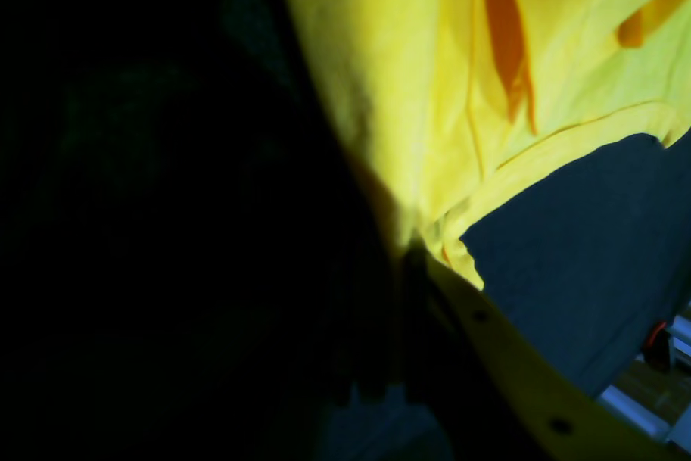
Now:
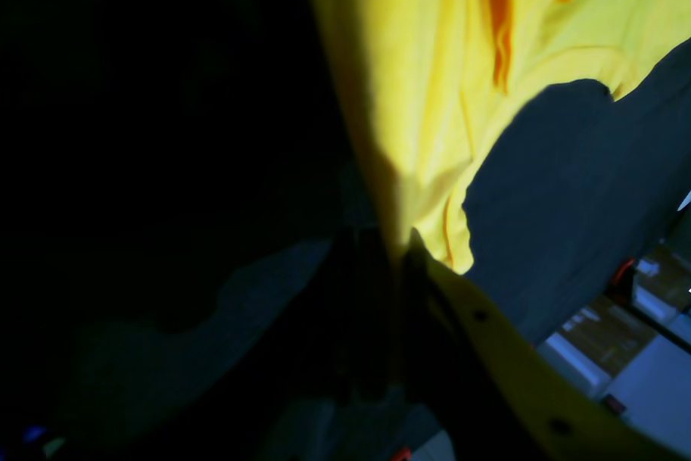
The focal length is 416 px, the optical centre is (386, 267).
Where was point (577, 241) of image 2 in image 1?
[589, 333]
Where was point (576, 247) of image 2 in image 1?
[590, 339]
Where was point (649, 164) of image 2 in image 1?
[658, 243]
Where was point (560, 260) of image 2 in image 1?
[573, 355]
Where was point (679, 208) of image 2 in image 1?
out of view
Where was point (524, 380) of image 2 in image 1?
on the gripper
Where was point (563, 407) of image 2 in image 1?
on the gripper
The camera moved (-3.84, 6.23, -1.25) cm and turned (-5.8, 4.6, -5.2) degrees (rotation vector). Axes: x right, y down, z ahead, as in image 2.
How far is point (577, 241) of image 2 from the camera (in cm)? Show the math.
In image 1: (589, 333)
Lens distortion: small
Corrected for the turn = (589, 333) rotated by (5.8, -4.6, 5.2) degrees = (542, 305)
Parallax in y = 305 - 241 = 64 px
Pixels from centre = 305 - 267 = 38 px
Depth = (focal length × move down - pixels from centre × move ahead) / parallax = (416 × 6.23 - 38 × (-1.25)) / 64 = (2591.68 - (-47.5)) / 64 = 2639.18 / 64 = 41.2 cm
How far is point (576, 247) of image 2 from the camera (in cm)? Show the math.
In image 1: (590, 339)
Lens distortion: small
Corrected for the turn = (590, 339) rotated by (5.8, -4.6, 5.2) degrees = (543, 310)
Parallax in y = 310 - 247 = 63 px
Pixels from centre = 310 - 267 = 43 px
Depth = (focal length × move down - pixels from centre × move ahead) / parallax = (416 × 6.23 - 43 × (-1.25)) / 63 = (2591.68 - (-53.75)) / 63 = 2645.43 / 63 = 42.0 cm
